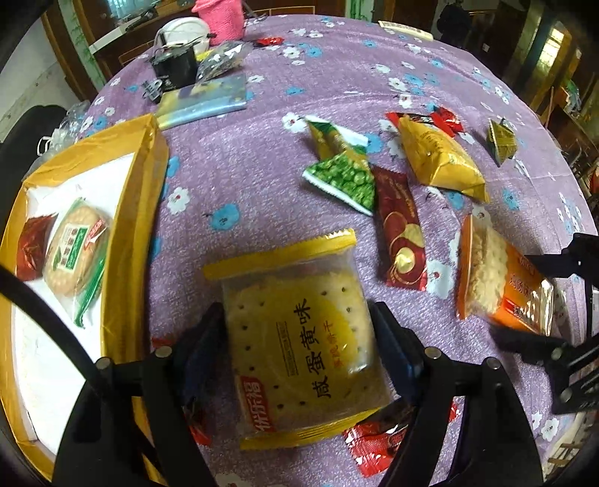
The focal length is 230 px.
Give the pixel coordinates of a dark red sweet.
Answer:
(32,247)

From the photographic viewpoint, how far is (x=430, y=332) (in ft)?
0.363

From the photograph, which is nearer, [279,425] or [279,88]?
[279,425]

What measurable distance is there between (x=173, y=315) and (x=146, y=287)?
28 mm

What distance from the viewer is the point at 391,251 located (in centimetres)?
11.4

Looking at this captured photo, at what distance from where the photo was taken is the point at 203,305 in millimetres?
120

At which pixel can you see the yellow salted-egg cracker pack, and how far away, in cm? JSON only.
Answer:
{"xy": [300, 348], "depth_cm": 9.4}

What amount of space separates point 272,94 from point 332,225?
0.157 m

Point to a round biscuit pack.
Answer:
[75,255]

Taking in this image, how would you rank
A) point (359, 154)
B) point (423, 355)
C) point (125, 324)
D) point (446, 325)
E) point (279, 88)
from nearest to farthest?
point (423, 355) → point (125, 324) → point (446, 325) → point (359, 154) → point (279, 88)

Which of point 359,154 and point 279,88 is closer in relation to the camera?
point 359,154

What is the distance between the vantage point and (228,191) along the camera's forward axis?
14.8cm

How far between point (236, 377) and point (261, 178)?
122mm

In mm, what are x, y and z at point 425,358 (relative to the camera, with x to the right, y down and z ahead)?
(46, 40, 67)

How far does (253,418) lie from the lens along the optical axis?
0.079 meters

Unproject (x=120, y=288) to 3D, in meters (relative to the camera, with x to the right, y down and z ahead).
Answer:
(-0.091, 0.021, 0.092)

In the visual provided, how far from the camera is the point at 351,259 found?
0.115 meters

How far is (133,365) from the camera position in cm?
6.2

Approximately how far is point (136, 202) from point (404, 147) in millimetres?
189

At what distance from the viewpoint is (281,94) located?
0.194 m
